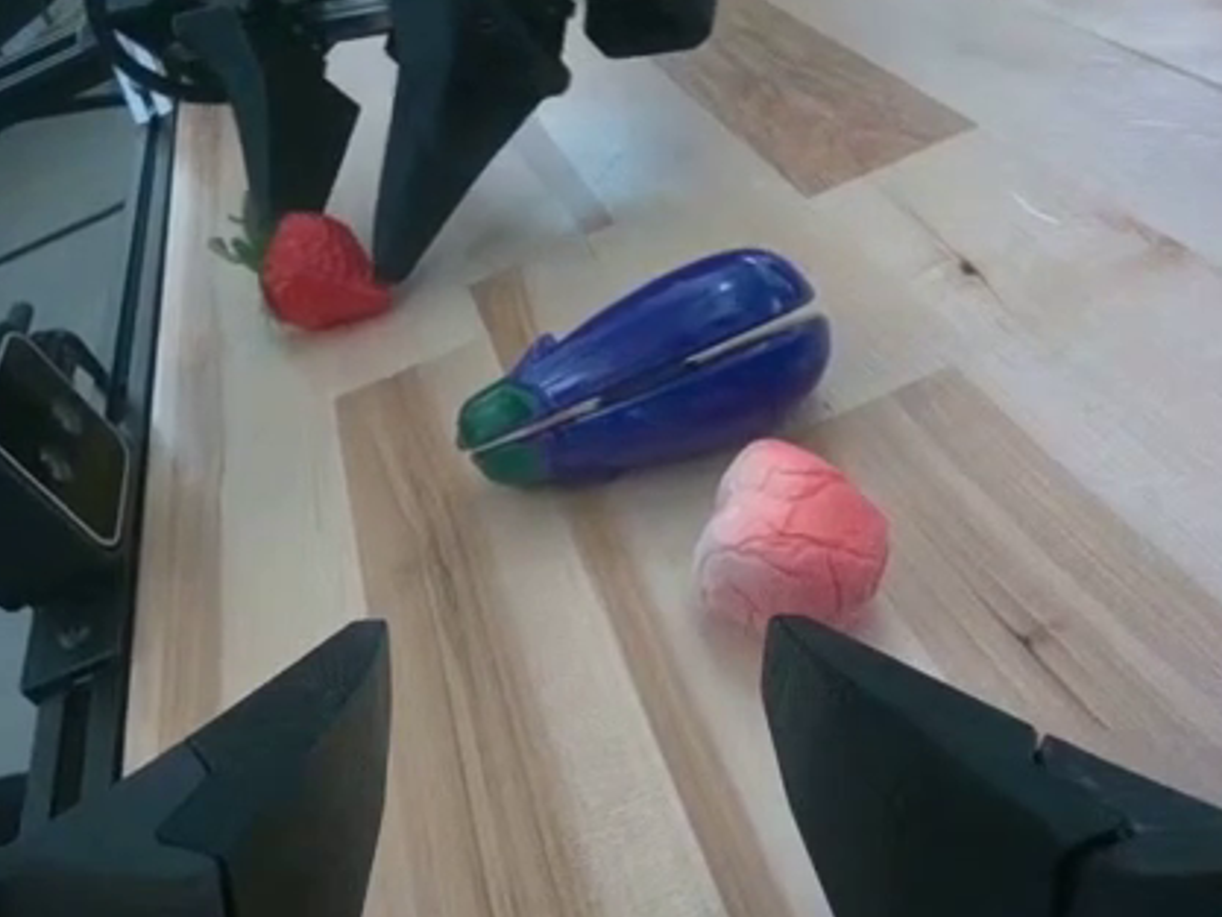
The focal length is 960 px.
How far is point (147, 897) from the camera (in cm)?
4.9
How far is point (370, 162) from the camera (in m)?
0.34
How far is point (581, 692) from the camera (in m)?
0.16
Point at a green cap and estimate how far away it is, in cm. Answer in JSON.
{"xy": [496, 414], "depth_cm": 18.6}
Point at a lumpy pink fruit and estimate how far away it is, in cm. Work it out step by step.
Pixel: (789, 531)
Edge pixels: (709, 517), (879, 581)
Apparent span = sqrt((879 - 709)^2 + (581 - 517)^2) = 182 px
True span ≈ 2.6 cm
Depth = focal length * true span / apparent span = 960 * 2.6 / 182 = 13.7 cm
